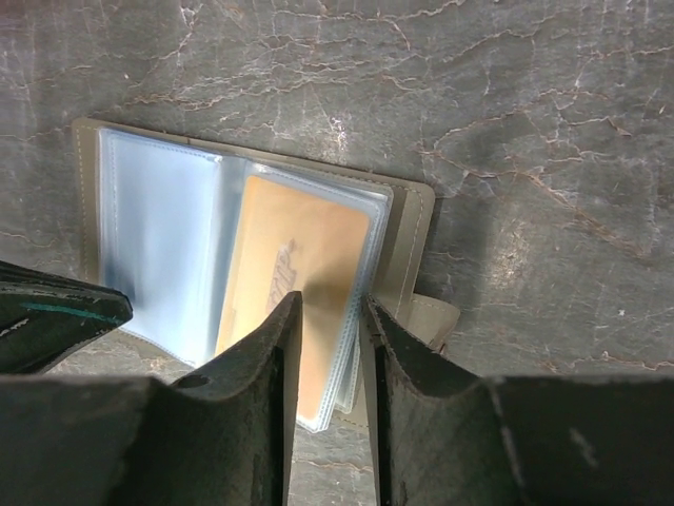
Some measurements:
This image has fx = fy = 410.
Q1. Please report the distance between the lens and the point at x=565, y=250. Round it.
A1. 6 inches

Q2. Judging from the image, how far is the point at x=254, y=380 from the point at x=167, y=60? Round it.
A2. 6 inches

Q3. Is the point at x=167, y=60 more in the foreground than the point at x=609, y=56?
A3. nope

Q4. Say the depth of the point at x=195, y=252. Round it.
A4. 7 inches

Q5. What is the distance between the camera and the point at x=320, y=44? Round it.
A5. 6 inches

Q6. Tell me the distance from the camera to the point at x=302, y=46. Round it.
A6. 6 inches

